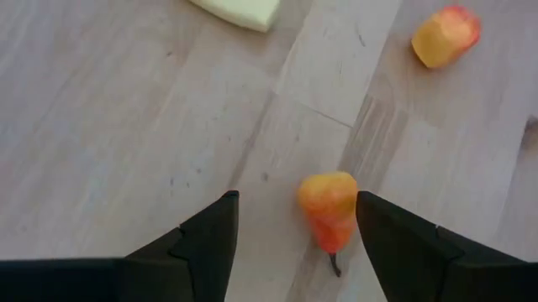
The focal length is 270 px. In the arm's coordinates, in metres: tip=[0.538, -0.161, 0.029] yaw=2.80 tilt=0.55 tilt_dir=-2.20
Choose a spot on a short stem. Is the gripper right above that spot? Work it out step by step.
Short stem: pixel (333, 262)
Spot straight below the gripper: (282, 201)
Offset right in the picture ≈ 0.025 m
Offset up in the picture ≈ -0.031 m
Picture right, in the arm's axes = (cos(yaw), sin(yaw)) = (cos(2.80), sin(2.80)) = (-0.942, 0.335)
Picture up, in the arm's axes = (-sin(yaw), cos(yaw)) = (-0.335, -0.942)
Move = offset right · picture right + offset up · picture up = 0.025 · (-0.942, 0.335) + (-0.031) · (-0.335, -0.942) = (-0.013, 0.038) m
Goal = tip + move = (0.538, -0.161) + (-0.013, 0.038) = (0.525, -0.123) m
Length of the move = √((-0.013)² + 0.038²) = 0.040 m
Lined up (within 0.02 m)? 0.040 ≥ 0.02, so no
